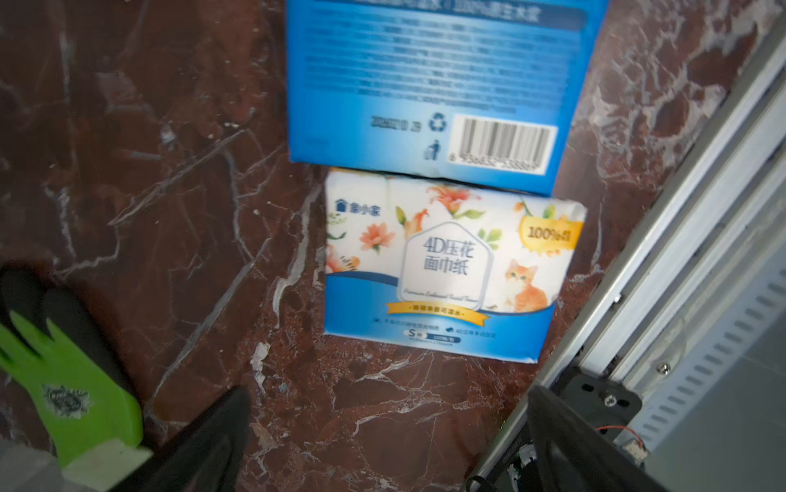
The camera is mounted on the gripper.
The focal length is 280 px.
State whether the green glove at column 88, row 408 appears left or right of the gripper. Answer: Left
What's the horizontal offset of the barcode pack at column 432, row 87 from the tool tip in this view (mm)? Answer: Right: 18 millimeters
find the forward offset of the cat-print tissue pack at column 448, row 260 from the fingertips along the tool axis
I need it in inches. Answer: 2.3 inches
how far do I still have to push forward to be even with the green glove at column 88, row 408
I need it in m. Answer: 0.104 meters
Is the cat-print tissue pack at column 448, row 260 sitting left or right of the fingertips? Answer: Right
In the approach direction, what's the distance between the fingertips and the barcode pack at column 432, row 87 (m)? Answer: 0.071 meters
